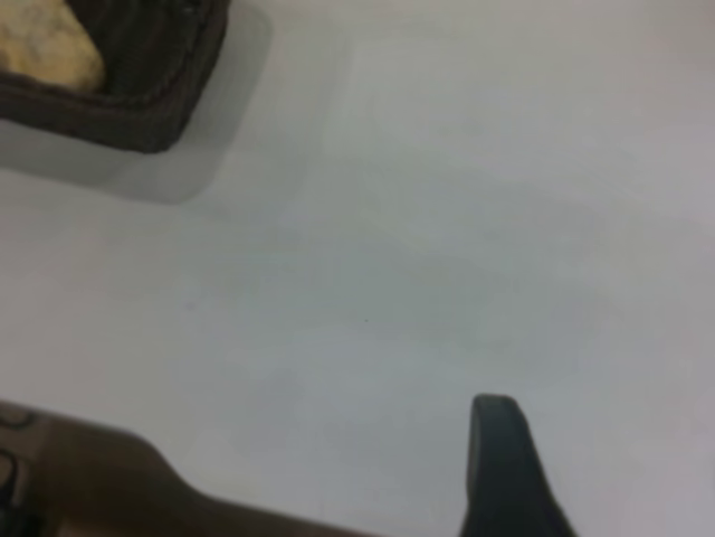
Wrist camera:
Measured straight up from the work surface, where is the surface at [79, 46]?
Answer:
6.8 cm
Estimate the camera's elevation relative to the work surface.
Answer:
41.8 cm
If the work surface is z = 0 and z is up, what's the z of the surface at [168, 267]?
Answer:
0.0 cm
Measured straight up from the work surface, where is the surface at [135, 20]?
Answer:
1.6 cm
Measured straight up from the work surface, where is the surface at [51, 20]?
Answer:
8.0 cm
